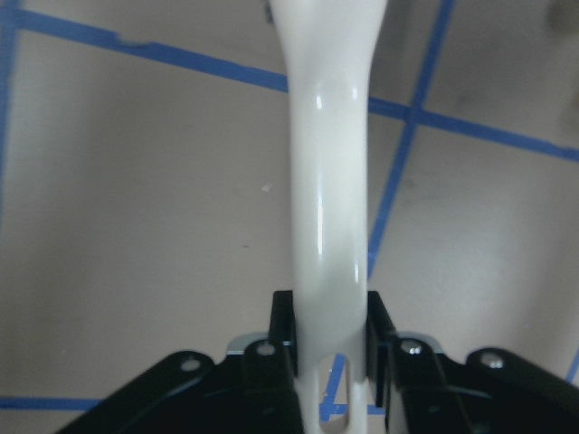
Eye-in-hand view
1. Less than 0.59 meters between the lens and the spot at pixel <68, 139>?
yes
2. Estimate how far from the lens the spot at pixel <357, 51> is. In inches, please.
The depth is 4.9 inches.
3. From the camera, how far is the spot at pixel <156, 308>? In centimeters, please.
Approximately 28.4 centimeters.
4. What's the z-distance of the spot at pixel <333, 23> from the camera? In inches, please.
Depth: 4.7 inches.
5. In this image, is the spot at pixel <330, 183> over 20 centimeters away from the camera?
no
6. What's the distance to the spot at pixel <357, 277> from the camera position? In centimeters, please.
The spot at pixel <357, 277> sits about 13.4 centimeters away.
